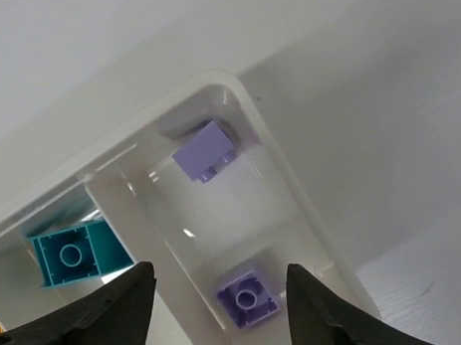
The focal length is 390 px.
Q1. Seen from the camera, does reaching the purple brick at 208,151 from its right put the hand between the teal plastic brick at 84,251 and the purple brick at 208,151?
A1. No

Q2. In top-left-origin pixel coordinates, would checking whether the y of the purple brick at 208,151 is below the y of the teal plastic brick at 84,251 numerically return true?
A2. Yes

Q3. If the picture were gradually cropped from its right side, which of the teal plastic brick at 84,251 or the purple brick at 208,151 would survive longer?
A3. The teal plastic brick

